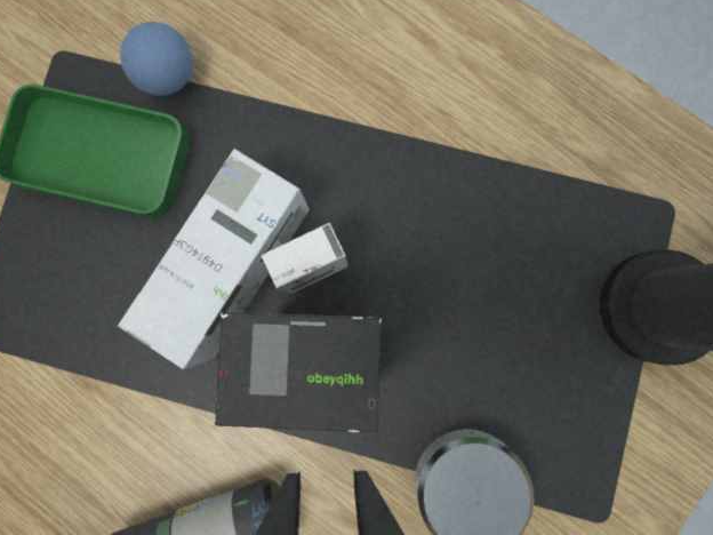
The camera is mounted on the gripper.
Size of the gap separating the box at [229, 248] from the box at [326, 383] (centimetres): 2.3 cm
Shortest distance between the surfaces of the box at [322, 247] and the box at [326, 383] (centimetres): 1.7 cm
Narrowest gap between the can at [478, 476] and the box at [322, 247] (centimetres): 15.4 cm
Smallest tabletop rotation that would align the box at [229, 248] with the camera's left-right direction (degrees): 58°
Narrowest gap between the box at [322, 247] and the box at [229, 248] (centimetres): 0.4 cm
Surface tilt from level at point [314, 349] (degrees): 0°
